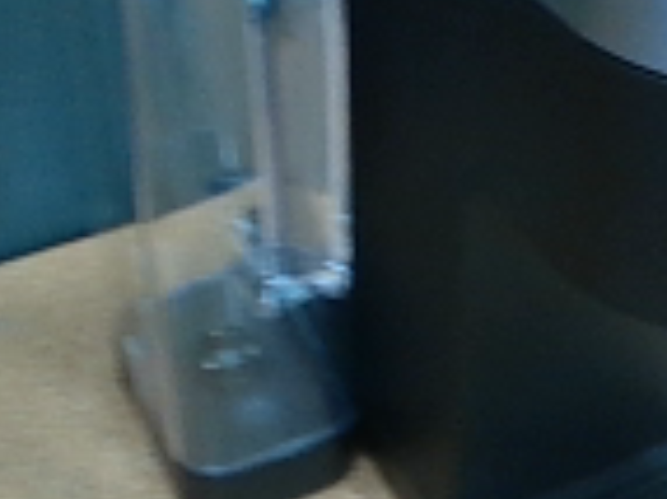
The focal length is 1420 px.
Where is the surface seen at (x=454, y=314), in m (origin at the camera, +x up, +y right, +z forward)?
(-0.022, 0.041, 0.477)

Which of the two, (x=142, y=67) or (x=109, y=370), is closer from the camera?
(x=142, y=67)

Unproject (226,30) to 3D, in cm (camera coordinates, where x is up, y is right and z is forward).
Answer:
(6.6, -3.2, 42.7)

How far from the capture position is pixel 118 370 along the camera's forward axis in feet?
2.171

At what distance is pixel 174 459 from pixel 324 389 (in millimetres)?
65

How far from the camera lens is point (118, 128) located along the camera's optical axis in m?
0.494

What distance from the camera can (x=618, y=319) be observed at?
50.5cm

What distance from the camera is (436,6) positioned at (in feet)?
1.379

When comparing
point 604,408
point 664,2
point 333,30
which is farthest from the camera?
point 604,408

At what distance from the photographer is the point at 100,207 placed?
2.475 feet

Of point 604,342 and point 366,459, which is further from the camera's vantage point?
point 366,459

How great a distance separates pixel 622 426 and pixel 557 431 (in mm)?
32

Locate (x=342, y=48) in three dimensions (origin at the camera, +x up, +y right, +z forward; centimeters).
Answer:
(5.9, 0.3, 42.0)

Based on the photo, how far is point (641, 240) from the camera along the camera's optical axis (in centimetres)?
36.7

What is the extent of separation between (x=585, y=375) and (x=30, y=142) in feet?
1.078

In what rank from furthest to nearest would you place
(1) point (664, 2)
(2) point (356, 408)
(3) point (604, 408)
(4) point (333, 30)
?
(2) point (356, 408) > (3) point (604, 408) > (4) point (333, 30) > (1) point (664, 2)

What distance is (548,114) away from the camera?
14.90 inches

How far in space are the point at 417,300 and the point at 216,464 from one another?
120mm

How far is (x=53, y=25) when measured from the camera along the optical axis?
2.265 ft

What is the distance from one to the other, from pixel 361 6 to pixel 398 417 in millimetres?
170

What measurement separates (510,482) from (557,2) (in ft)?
0.776

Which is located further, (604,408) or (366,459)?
(366,459)

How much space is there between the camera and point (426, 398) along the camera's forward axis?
0.525 m
